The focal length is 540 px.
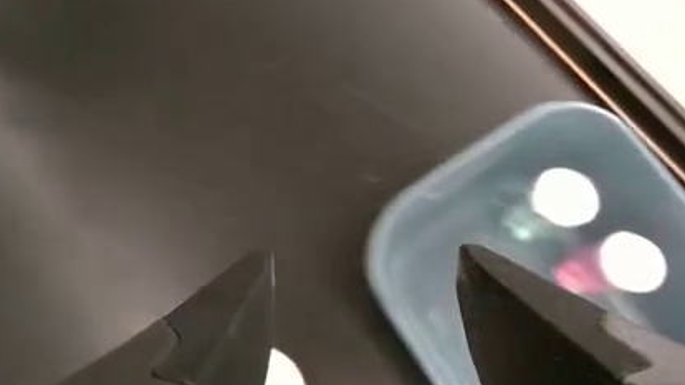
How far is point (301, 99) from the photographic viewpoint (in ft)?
1.106

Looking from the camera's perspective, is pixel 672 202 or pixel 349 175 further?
pixel 349 175

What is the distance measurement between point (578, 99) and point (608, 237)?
106 mm

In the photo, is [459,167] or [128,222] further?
[128,222]

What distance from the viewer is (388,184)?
32.7 cm

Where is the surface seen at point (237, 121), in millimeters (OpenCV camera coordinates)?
(-65, -44, 330)

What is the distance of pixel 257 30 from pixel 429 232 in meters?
0.169

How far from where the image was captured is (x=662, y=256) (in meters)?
0.272

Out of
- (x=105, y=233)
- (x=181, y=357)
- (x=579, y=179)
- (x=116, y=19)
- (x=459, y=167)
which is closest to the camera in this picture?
(x=181, y=357)

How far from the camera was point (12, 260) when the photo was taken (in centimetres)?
29.8

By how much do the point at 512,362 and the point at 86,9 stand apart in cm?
35.3

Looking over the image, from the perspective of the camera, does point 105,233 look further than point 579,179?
Yes

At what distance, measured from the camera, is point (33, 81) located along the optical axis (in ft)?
1.072

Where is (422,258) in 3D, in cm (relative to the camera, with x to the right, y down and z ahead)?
(4.6, 3.8, 31.2)

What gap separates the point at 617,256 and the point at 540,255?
43 millimetres

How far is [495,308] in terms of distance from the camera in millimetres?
89

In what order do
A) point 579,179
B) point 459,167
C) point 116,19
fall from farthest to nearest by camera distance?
1. point 116,19
2. point 579,179
3. point 459,167

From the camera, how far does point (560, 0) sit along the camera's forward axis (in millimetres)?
358

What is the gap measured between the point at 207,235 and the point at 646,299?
0.246 meters

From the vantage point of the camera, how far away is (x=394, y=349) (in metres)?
0.302

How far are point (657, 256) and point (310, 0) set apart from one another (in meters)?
0.254

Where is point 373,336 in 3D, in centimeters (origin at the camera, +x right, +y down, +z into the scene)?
(1.7, 8.0, 30.3)

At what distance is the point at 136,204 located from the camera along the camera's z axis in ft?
1.024
